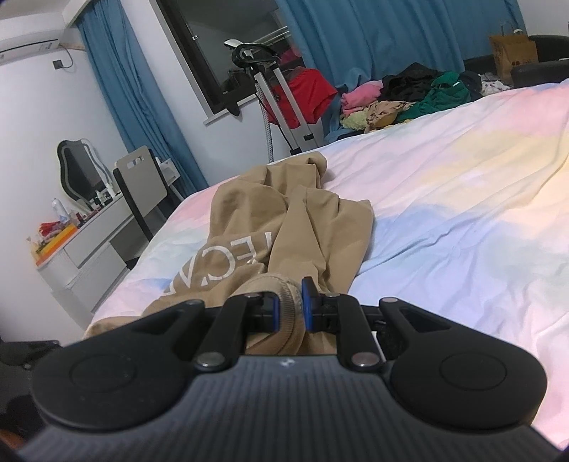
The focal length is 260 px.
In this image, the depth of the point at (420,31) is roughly 110.0 centimetres.
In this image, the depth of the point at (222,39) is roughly 150.3 centimetres.
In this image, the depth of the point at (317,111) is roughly 124.6 centimetres.
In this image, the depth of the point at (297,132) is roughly 129.5 centimetres.
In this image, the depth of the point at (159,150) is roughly 176.7 centimetres.
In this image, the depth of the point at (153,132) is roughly 170.3 centimetres.
